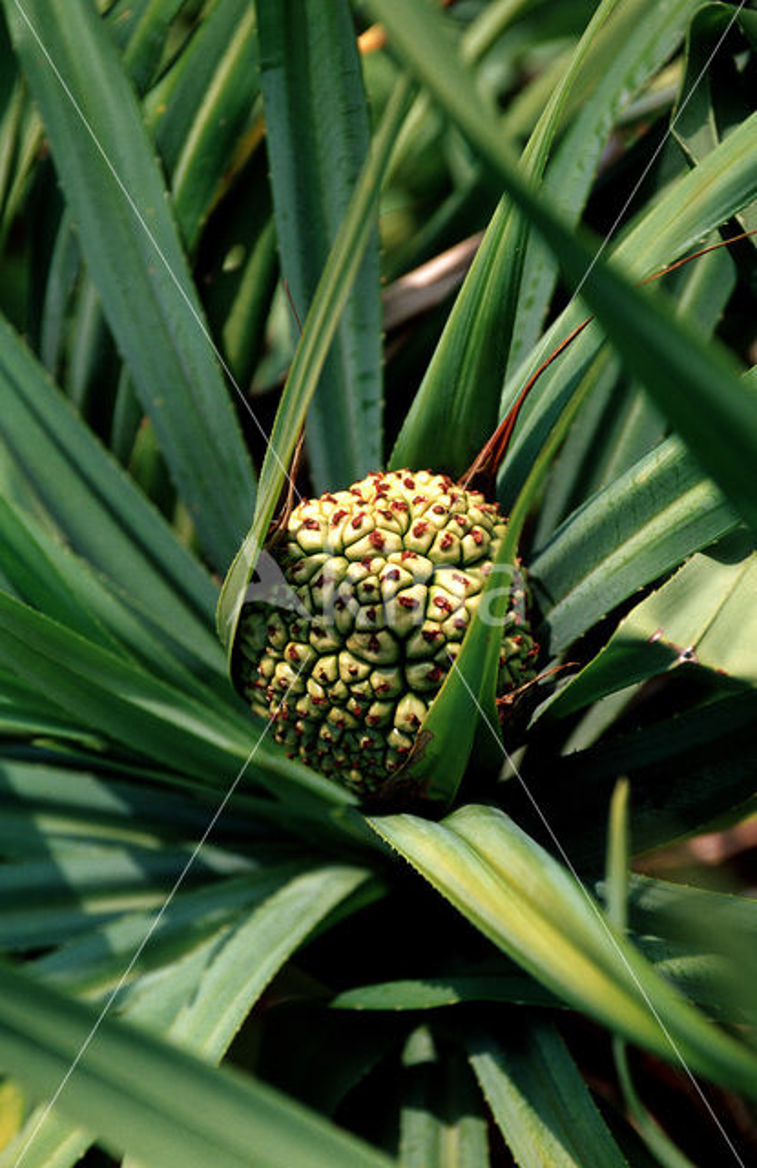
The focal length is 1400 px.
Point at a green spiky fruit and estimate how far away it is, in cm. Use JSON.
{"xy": [376, 621], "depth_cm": 69.9}
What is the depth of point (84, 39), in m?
0.80
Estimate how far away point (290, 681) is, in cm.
71.9
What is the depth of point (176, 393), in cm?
82.8
